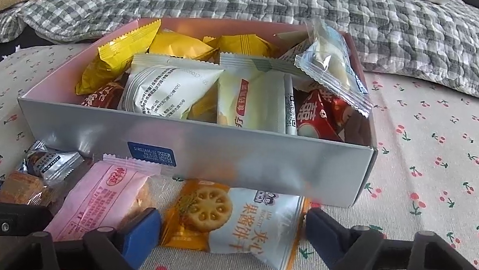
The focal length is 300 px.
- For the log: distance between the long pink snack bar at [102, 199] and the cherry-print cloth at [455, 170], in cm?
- 23.8 centimeters
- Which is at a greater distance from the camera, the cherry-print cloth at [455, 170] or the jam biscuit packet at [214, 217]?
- the cherry-print cloth
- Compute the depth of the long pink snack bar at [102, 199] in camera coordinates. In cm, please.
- 13.4 centimeters
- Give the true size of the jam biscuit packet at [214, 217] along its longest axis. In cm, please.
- 6.7 centimeters
